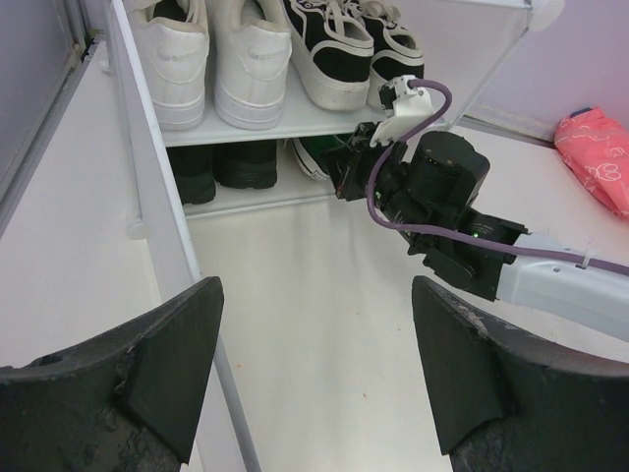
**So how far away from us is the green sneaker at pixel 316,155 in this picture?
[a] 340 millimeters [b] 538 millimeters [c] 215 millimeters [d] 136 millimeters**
b

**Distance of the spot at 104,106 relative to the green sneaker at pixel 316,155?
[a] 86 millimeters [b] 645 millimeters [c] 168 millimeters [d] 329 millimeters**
d

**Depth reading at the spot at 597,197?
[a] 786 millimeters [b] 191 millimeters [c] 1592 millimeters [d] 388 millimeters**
a

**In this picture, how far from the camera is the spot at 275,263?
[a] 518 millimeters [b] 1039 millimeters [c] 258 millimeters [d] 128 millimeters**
a

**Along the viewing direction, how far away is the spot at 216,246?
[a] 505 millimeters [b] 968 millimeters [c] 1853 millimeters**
a

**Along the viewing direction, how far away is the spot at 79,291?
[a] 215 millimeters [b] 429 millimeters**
b

